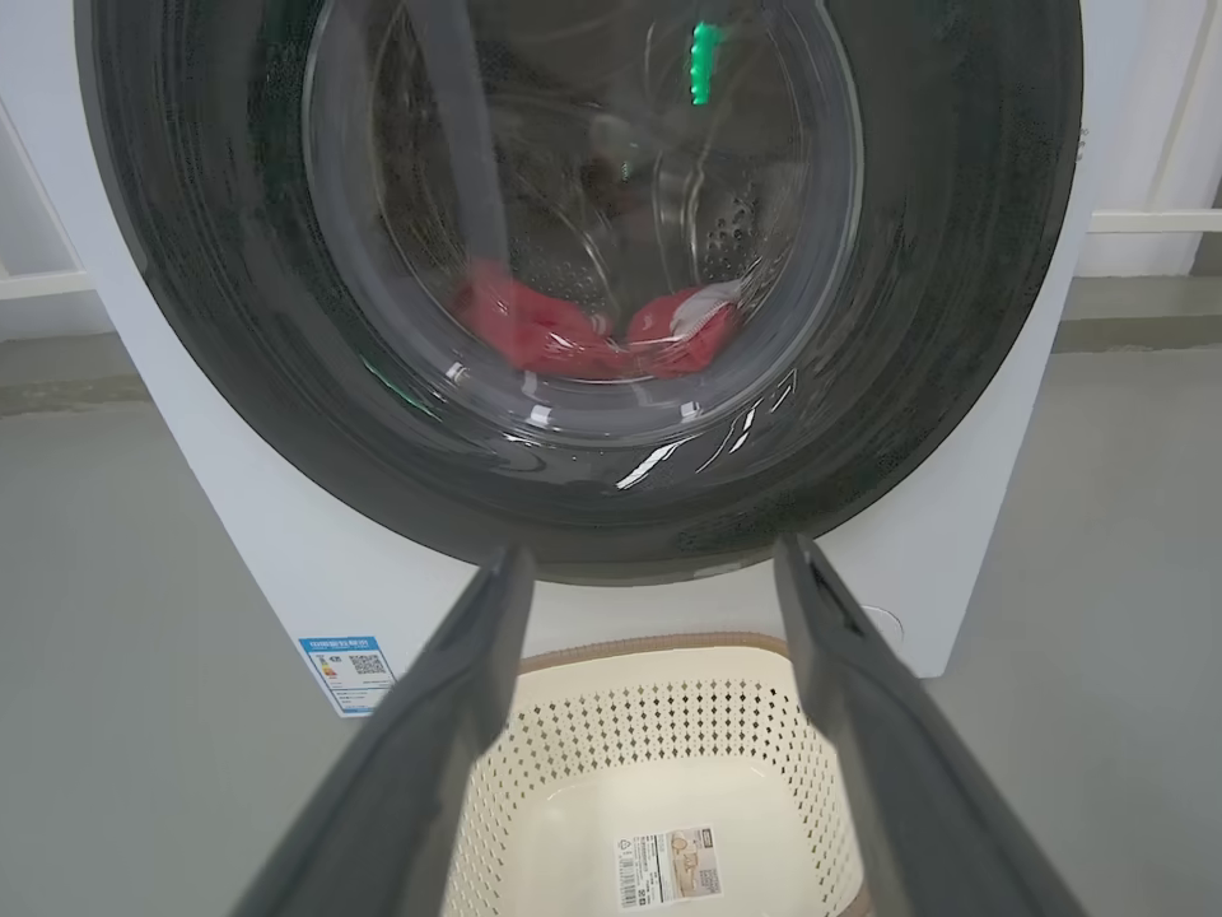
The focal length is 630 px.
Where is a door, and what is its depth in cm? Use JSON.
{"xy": [940, 381], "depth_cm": 35.3}
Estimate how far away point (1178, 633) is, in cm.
62.1
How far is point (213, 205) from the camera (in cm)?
31.8
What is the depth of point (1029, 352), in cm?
40.2
